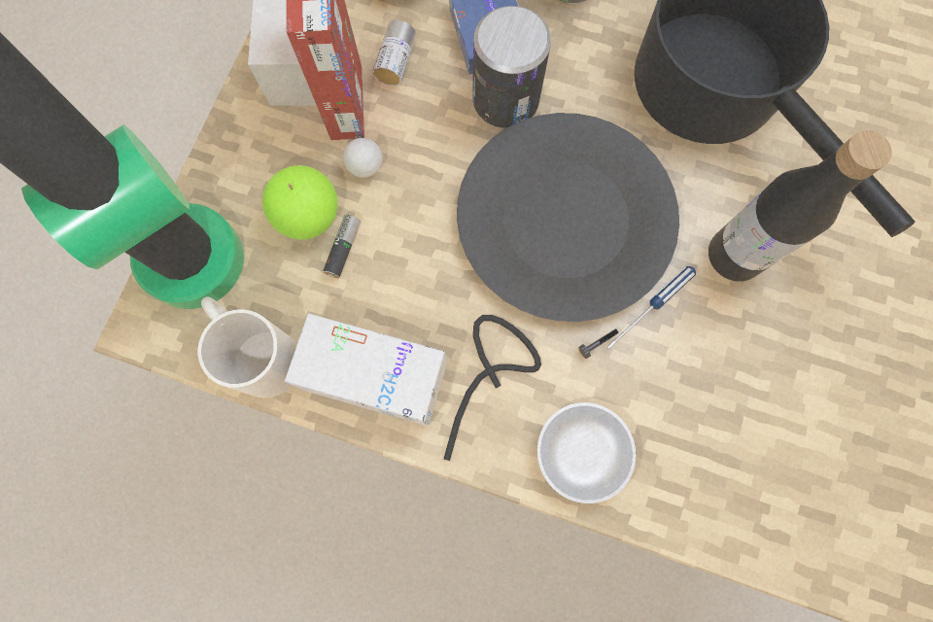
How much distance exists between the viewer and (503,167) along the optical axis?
2.271ft

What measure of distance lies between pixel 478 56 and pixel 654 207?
0.778ft

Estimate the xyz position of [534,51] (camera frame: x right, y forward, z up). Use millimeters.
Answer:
(64, 612, 246)

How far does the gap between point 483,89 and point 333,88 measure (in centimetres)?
15.0

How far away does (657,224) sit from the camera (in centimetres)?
67.5

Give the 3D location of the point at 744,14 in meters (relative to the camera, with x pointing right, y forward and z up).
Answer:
(0.313, 0.727, 0.333)

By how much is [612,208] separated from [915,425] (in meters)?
0.366

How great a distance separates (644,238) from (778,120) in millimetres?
215

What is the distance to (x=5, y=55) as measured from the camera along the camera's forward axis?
38.2 centimetres

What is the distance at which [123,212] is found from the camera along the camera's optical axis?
490 millimetres

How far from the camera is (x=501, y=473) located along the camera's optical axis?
0.628m

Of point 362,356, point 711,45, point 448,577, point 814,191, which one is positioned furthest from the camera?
point 448,577

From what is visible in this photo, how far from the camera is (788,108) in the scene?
2.026 ft

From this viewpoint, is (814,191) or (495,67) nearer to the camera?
(814,191)

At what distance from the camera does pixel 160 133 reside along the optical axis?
5.218ft

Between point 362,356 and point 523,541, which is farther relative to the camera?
point 523,541

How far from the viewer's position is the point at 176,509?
4.542 feet
